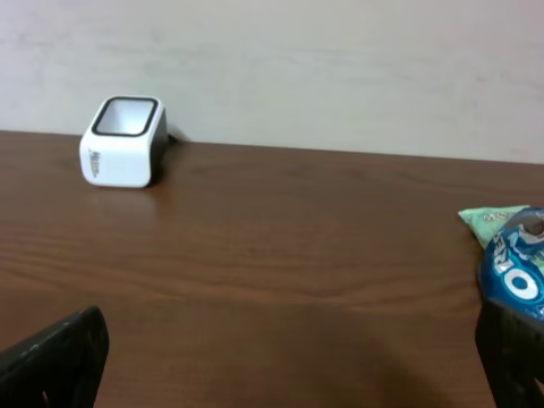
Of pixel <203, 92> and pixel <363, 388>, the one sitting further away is pixel <203, 92>.
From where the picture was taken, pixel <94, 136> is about 45.7 cm away.
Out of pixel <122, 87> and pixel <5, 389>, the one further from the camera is pixel <122, 87>.
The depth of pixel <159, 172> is 52.3 cm.
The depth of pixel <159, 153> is 51.8 cm.
